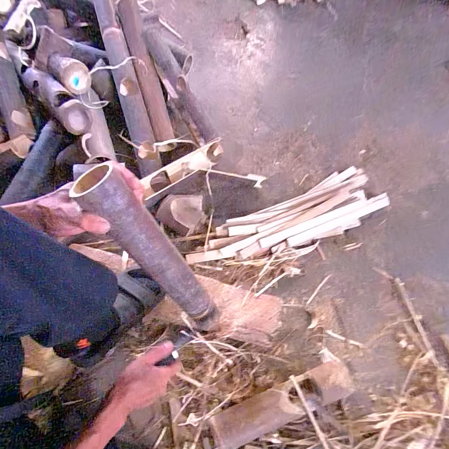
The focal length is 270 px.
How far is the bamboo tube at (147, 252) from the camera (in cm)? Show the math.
Opposite edges: (77, 165), (206, 330)
Real span ~ 33.7 cm
Apparent span = sqrt((206 - 77)**2 + (330 - 165)**2) = 209 px
Depth = focal length * real span / apparent span = 270 * 33.7 / 209 = 43.5 cm
